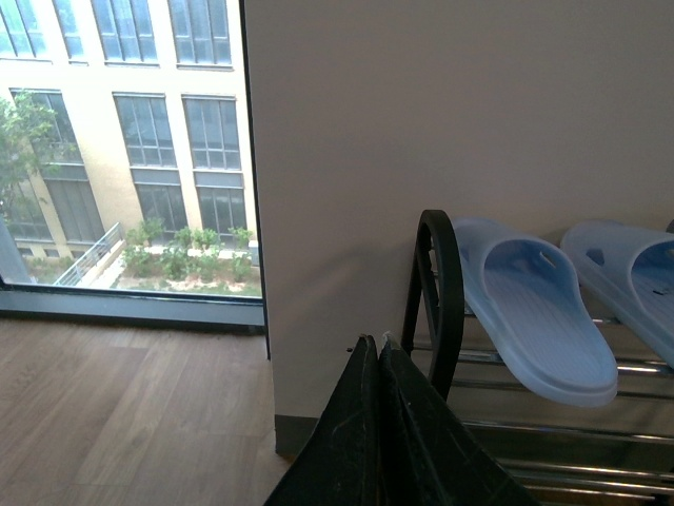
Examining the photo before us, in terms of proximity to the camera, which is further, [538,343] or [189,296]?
[189,296]

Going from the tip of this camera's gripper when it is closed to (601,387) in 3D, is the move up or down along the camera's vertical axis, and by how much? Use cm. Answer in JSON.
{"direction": "down", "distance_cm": 6.5}

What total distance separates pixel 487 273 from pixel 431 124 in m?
0.167

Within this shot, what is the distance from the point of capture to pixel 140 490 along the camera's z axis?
27.95 inches

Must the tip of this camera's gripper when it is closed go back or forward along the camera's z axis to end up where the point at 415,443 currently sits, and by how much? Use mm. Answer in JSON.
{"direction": "back", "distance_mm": 36}

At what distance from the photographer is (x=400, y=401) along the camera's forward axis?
0.074 metres

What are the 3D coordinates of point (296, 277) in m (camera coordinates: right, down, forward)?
(-0.053, 0.025, 0.554)

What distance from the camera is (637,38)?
0.388 m

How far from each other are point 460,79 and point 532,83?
0.233 ft

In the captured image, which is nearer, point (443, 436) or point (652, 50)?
point (443, 436)

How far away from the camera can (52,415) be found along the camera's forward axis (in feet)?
2.752

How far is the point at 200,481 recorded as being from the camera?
723 mm

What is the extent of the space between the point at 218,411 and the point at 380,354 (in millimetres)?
848

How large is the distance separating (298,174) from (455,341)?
0.260 metres

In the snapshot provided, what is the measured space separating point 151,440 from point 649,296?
819mm

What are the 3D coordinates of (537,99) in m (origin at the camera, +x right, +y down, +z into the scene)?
(0.203, -0.161, 0.422)

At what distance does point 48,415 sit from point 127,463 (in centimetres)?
22.7

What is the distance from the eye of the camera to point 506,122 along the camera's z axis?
0.436 meters

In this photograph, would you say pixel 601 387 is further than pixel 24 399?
No

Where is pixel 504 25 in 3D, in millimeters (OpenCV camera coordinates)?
(157, -217, 389)

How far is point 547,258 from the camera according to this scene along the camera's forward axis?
0.384 m

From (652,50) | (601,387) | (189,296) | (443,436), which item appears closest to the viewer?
(443,436)

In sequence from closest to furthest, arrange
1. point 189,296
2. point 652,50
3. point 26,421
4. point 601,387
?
point 601,387 → point 652,50 → point 26,421 → point 189,296

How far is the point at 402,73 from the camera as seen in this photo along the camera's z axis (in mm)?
416

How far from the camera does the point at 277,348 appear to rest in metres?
0.626

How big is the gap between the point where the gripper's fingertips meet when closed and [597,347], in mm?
285

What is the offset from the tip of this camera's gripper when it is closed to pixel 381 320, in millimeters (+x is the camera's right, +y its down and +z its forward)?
(53, 64, 475)
